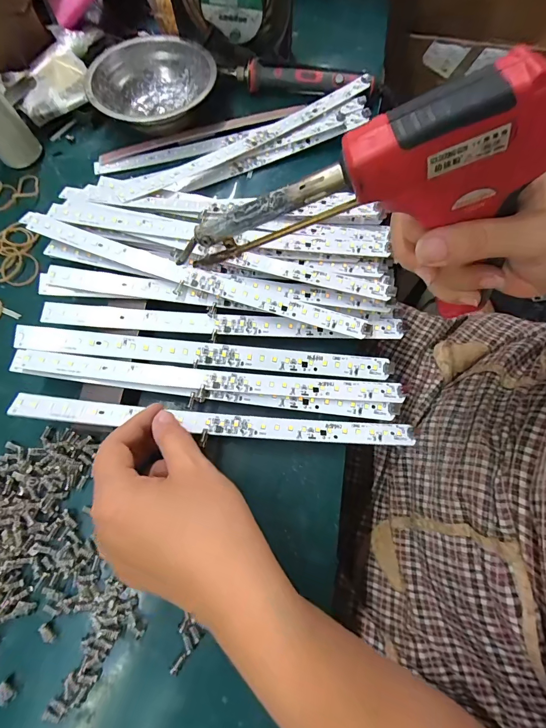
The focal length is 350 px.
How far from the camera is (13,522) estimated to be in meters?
0.240

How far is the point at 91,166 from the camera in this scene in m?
0.361

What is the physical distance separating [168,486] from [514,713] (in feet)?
1.012

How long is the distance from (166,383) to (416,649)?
31.5 centimetres

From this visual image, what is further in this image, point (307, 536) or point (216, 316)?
point (216, 316)

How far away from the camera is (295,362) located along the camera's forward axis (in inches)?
10.88

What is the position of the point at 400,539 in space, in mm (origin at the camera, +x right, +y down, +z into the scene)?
(119, 164, 325)

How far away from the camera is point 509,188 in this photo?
0.551 feet

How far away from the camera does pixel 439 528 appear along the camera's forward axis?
28.5cm

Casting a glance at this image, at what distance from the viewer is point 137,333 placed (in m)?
0.274

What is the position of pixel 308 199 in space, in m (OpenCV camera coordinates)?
(0.018, -0.083, 0.175)

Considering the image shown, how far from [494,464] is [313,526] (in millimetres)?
143

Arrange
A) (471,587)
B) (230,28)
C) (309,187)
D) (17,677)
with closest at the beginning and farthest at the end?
(309,187) < (17,677) < (471,587) < (230,28)

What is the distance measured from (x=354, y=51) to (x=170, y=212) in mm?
341

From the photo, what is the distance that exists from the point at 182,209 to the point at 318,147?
0.523 ft

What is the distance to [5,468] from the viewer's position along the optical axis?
254 mm

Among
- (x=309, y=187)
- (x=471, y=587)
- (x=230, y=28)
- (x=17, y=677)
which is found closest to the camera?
(x=309, y=187)

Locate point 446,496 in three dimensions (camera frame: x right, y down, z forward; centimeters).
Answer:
(14.0, 10.7, 28.2)

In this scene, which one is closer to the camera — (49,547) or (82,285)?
(49,547)

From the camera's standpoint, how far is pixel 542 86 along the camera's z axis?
0.132 metres

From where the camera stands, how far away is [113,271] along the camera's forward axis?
285 mm

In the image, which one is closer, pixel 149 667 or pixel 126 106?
pixel 149 667

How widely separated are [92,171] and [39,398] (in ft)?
0.824
